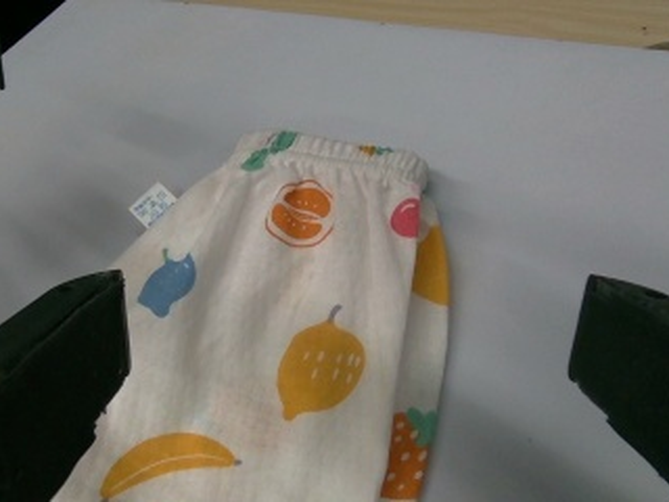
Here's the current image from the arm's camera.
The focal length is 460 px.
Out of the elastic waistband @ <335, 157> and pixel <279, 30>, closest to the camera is the elastic waistband @ <335, 157>.
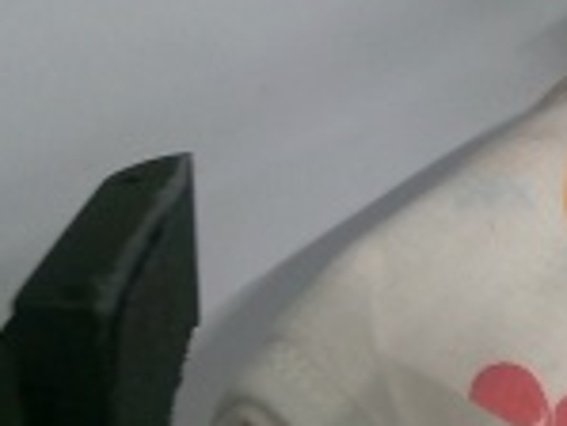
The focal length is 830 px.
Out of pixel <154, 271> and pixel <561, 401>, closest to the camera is pixel <154, 271>.
